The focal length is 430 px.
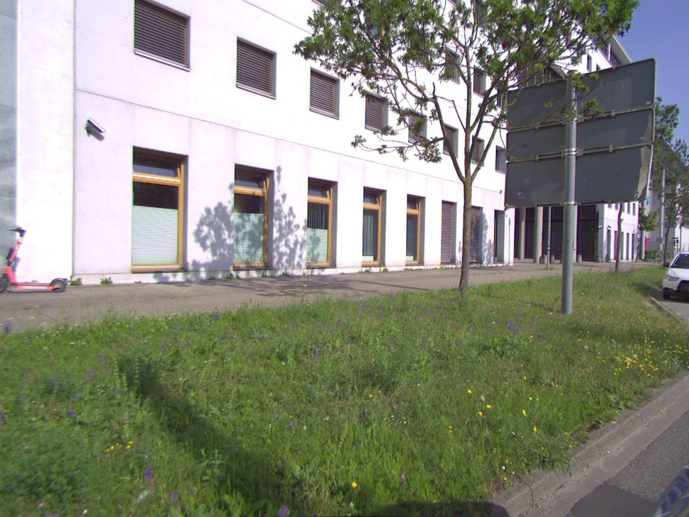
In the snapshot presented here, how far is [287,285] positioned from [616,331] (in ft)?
22.5

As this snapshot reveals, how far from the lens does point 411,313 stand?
22.4ft

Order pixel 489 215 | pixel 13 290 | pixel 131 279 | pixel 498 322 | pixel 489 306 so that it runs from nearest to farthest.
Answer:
pixel 498 322, pixel 489 306, pixel 13 290, pixel 131 279, pixel 489 215

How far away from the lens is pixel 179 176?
11.4 m

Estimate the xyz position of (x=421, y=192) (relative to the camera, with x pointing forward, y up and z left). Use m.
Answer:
(18.57, 2.79, -3.36)

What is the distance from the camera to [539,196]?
9049 mm

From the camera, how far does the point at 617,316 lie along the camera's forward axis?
24.8ft

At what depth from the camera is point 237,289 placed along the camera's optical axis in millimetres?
9520

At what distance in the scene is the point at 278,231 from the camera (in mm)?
13268

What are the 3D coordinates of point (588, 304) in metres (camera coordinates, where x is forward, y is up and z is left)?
(8.92, -0.94, -5.15)

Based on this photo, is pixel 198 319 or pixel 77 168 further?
pixel 77 168

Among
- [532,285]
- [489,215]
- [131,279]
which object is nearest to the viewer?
[131,279]

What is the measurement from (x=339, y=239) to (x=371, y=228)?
8.40 ft

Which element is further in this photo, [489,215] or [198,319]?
[489,215]

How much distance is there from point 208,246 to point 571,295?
9446mm

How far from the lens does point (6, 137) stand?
337 inches

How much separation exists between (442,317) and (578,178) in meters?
5.10

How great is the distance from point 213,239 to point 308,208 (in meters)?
6.02

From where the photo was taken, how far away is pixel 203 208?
11.5m

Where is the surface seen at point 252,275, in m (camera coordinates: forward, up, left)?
(12.67, -0.47, 2.69)

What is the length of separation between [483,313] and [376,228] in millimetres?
10478

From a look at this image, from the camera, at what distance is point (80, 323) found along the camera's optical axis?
15.6 feet
